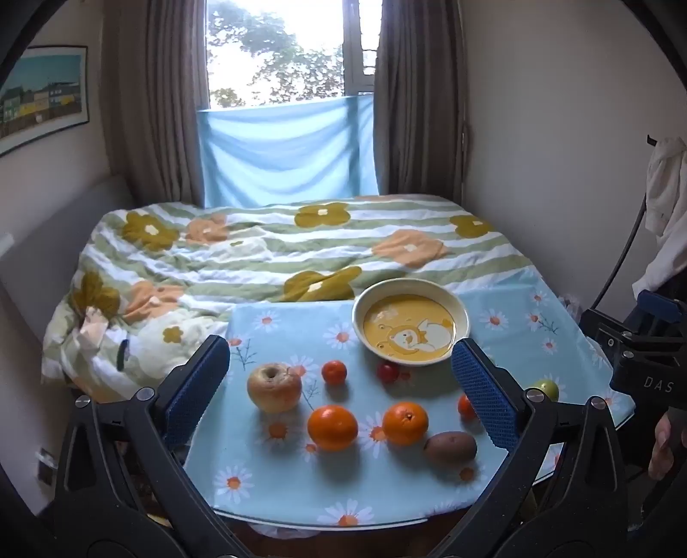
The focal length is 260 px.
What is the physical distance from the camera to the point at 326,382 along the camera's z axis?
1.181 ft

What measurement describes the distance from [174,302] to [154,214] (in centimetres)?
66.4

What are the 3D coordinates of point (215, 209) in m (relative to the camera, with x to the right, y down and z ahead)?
(-0.696, -0.294, 1.327)

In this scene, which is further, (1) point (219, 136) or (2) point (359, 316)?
(1) point (219, 136)

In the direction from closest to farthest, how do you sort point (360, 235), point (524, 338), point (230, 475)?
point (230, 475)
point (524, 338)
point (360, 235)

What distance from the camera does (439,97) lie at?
1.279 metres

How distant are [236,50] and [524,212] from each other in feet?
6.037

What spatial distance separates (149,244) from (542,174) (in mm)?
1750

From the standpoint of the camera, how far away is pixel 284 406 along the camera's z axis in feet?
0.956

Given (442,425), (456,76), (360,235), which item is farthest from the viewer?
(456,76)

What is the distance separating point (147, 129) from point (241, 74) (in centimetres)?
64.9

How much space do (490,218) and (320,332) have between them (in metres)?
1.267

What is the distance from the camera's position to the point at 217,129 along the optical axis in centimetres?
135.1

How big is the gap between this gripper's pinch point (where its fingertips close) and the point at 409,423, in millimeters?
215

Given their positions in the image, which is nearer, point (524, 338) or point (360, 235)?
point (524, 338)

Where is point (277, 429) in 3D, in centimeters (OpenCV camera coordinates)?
(-8.6, 22.3, 29.5)

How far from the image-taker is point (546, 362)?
0.333 metres

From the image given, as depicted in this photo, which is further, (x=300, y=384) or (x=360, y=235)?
(x=360, y=235)

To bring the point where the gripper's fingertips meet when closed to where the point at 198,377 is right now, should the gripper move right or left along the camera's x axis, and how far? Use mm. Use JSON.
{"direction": "left", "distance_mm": 53}

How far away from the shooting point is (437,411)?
30.5cm

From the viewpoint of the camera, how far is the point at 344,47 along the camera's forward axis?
121.1cm

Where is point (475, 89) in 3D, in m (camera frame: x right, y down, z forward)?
(0.761, -0.986, 1.123)

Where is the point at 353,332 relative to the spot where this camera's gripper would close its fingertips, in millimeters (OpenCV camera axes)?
(20, 86, 311)

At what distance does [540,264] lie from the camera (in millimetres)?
947

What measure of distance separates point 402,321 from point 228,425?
12.97 inches

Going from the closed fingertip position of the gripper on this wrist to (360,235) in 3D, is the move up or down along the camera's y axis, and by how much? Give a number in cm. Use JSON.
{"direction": "up", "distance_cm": 14.5}

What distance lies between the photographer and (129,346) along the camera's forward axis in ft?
1.925
